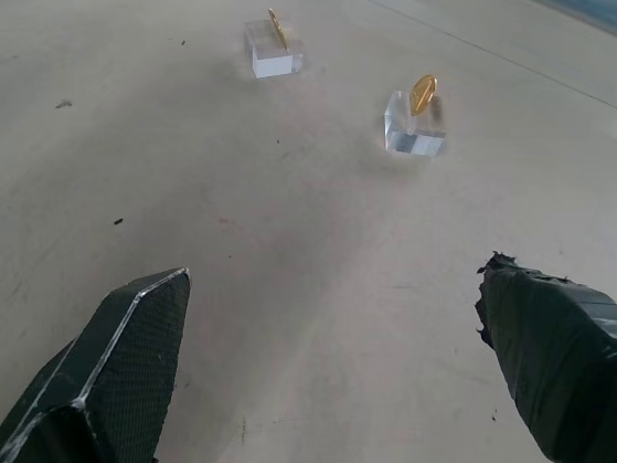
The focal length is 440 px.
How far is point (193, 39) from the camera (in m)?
0.258
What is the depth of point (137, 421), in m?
0.071
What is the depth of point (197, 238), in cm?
18.6
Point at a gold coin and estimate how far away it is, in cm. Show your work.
Location: (425, 88)
Edge pixels: (412, 112), (432, 75)
Size in the image = √((432 − 412)² + (112 − 75)²) = 42 px
Physical size ≈ 2.3 cm
Depth = focal length × physical size / size in the image = 440 × 2.3 / 42 = 24.1 cm
